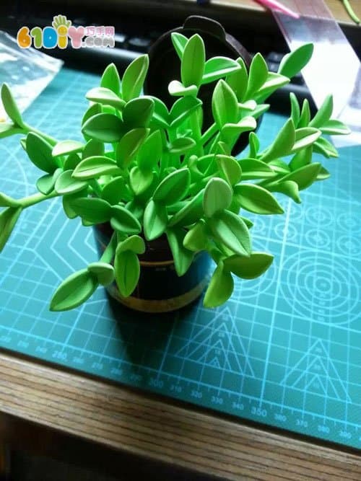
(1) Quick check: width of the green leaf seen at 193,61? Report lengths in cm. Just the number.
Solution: 1.1
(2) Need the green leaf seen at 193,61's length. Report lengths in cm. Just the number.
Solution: 2.6
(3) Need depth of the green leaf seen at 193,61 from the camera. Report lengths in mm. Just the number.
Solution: 385
